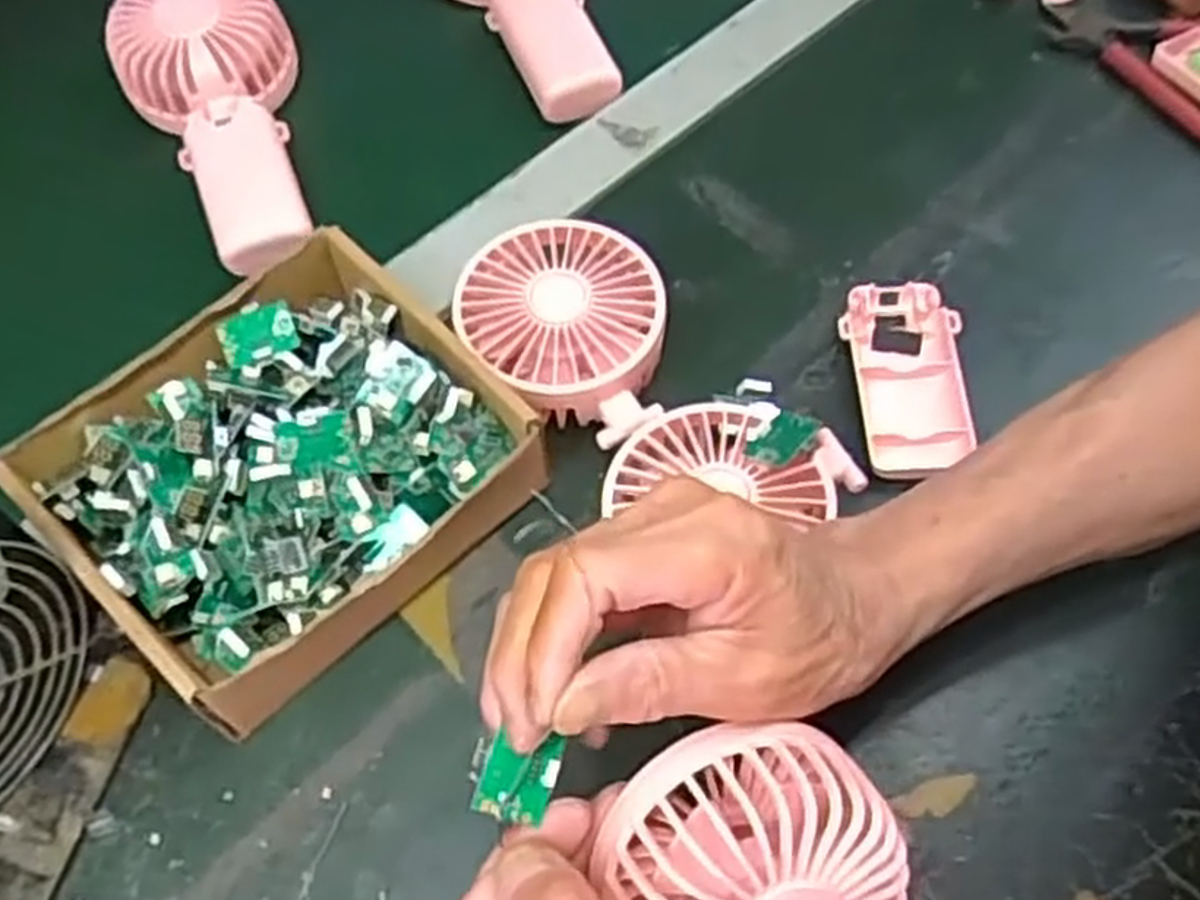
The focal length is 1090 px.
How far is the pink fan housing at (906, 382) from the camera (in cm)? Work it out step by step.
Opposite edges: (894, 284), (920, 479)
Physical size ≈ 8.8 cm
Size in the image = √((920 − 894)² + (479 − 284)²) = 197 px
Distance = focal length × physical size / size in the image = 1090 × 8.8 / 197 = 48.7 cm
